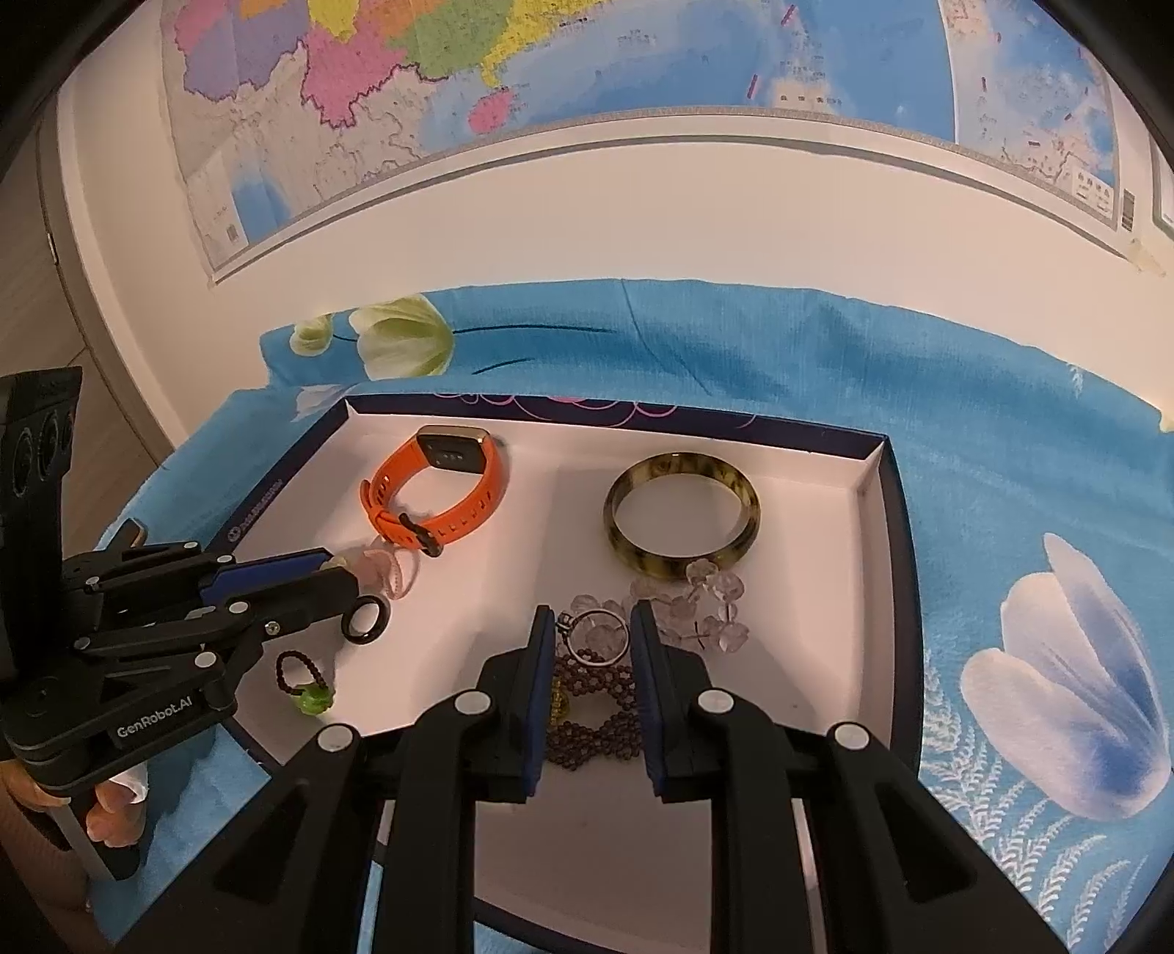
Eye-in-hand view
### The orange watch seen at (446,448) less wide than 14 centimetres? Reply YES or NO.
YES

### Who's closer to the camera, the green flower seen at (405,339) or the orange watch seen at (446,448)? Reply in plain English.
Checking the green flower seen at (405,339) against the orange watch seen at (446,448), the one with less depth is the orange watch.

